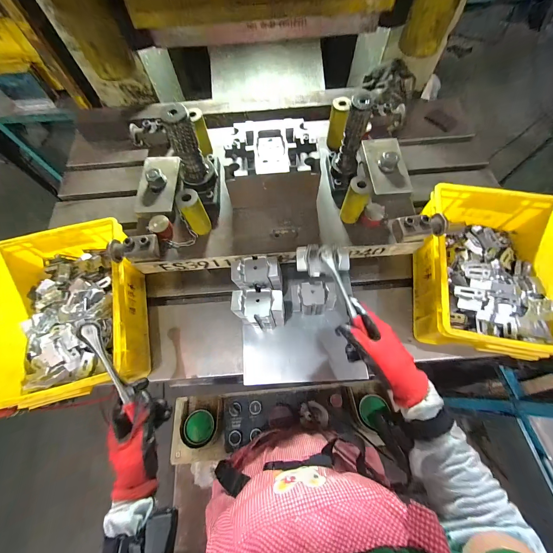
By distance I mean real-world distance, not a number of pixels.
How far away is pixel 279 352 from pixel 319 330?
10.3cm

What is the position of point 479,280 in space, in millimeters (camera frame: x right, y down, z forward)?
(408, 9, 520)

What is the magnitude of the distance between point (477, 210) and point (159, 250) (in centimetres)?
73.6

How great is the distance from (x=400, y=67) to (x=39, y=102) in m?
1.42

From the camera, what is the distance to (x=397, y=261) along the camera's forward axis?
0.63 metres

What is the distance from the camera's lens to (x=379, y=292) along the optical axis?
62.6 centimetres

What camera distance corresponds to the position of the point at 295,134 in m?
0.51

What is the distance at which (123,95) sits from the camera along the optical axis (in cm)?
78.1

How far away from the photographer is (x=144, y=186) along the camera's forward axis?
55.8cm

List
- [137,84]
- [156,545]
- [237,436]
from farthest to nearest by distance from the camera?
[137,84] → [237,436] → [156,545]

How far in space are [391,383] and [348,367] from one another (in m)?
0.21

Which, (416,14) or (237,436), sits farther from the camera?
(237,436)

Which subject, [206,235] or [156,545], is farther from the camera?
[206,235]

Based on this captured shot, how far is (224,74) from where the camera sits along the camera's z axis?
1.00 meters

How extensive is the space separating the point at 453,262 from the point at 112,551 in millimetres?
736

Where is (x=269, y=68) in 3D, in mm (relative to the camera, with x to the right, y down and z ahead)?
(-29, -833, 1037)

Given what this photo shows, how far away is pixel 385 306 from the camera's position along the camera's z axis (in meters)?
0.62

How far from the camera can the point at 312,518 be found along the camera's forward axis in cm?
23.5

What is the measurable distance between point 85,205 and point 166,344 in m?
0.46

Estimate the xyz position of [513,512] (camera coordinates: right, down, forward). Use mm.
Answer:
(278, 278, 305)

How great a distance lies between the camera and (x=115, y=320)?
48.0 cm

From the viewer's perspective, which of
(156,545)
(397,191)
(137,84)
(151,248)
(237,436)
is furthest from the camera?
(137,84)

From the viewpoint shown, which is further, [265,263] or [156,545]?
[265,263]
